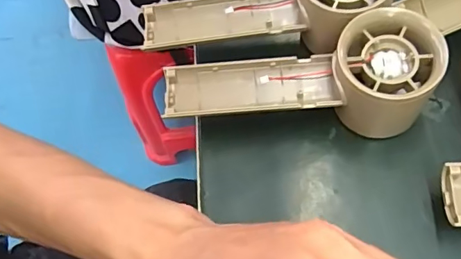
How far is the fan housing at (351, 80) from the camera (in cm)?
28.0
